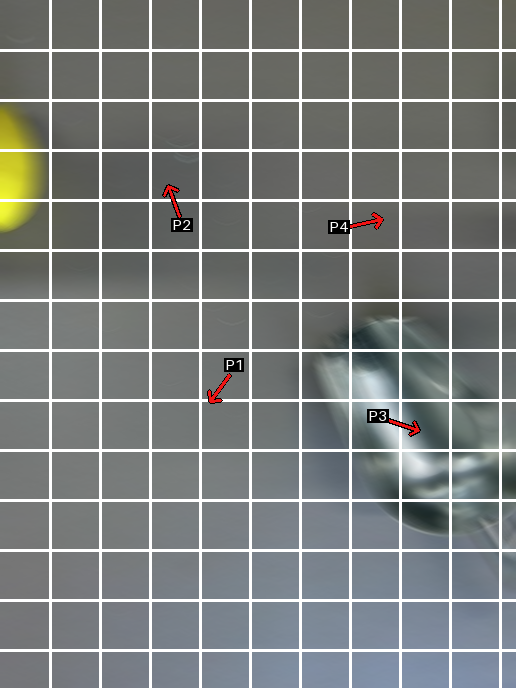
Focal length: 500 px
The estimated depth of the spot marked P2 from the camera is 0.35 m.
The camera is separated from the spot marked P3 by 0.33 m.
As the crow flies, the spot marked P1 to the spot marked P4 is 0.18 m.
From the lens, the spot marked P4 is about 0.36 m away.
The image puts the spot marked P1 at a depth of 0.35 m.
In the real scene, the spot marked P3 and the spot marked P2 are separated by 0.24 m, point to point.
